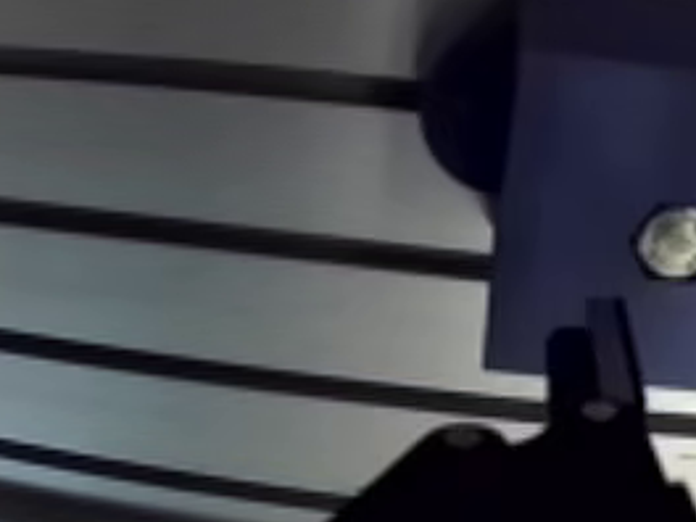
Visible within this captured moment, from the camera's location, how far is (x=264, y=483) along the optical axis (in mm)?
346

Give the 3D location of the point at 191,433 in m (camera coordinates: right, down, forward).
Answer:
(-0.054, 0.059, 0.341)

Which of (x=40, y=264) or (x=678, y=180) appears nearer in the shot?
(x=678, y=180)

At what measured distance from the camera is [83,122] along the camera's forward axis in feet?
0.950

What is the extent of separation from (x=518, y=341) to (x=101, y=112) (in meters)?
0.143

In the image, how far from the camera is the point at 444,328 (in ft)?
0.996

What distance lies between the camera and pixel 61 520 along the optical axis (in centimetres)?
36.7

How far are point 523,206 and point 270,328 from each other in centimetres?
13.0

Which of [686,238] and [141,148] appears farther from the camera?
[141,148]

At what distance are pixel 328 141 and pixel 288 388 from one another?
89mm

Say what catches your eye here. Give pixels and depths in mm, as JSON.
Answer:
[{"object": "blue block", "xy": [581, 130], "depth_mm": 192}, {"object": "bolt", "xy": [678, 241], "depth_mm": 200}]

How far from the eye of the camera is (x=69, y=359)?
336 millimetres

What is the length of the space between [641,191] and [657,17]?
4.7 cm

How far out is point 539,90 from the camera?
19.0 cm

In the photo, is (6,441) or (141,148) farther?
(6,441)

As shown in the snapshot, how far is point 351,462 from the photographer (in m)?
0.335

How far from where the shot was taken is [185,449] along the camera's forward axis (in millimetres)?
345

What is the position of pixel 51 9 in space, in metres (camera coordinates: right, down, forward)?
(-0.086, -0.070, 0.274)
